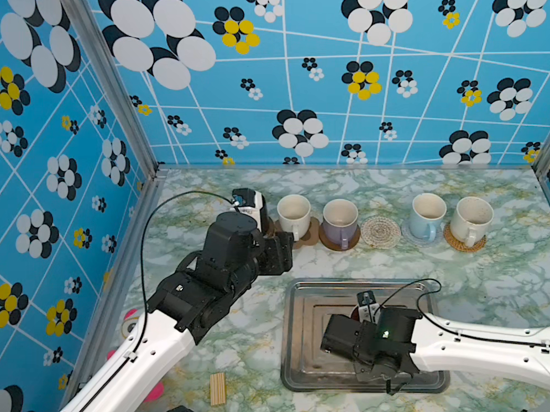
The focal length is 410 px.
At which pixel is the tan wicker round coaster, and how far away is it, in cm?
(449, 237), 106.3 cm
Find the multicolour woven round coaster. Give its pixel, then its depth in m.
(378, 232), 1.073 m
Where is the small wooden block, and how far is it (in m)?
(217, 381), 0.827 m
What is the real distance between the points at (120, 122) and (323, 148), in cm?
56.5
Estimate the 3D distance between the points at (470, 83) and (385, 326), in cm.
74.9
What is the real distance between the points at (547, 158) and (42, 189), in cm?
128.4
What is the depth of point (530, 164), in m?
1.26
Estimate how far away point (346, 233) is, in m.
0.98
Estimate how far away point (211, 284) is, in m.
0.55
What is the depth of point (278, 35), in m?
0.96
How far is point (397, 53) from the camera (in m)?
0.99
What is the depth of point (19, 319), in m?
0.74
